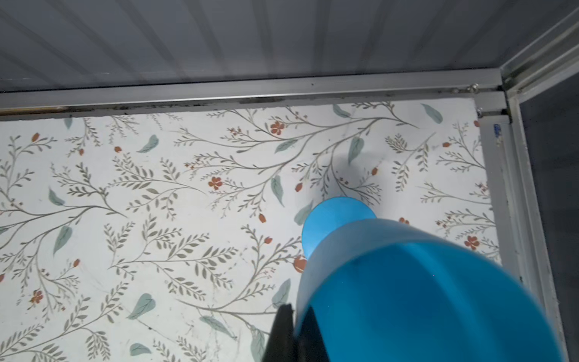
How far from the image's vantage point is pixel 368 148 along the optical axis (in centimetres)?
29.2

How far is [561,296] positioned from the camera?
0.291 metres

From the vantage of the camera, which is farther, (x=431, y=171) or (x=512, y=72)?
(x=512, y=72)

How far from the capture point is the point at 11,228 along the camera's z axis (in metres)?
0.302

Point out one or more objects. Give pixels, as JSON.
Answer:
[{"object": "blue wine glass", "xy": [419, 306]}]

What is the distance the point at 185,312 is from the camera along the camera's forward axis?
280mm

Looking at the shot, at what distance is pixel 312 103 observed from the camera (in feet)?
0.998

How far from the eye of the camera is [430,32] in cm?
25.6

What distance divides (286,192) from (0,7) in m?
0.293

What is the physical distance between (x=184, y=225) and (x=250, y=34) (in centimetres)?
20.3

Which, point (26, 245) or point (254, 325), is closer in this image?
point (254, 325)

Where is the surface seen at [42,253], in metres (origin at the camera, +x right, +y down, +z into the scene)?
(-0.275, 0.075, 0.296)

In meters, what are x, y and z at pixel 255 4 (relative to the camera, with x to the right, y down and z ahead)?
(-0.030, -0.144, 0.220)

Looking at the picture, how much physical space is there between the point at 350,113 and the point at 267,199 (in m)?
0.135

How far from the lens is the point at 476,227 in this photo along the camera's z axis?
0.273 meters

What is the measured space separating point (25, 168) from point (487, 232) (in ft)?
1.738

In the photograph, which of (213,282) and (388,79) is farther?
(388,79)

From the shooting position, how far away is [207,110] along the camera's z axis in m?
0.309
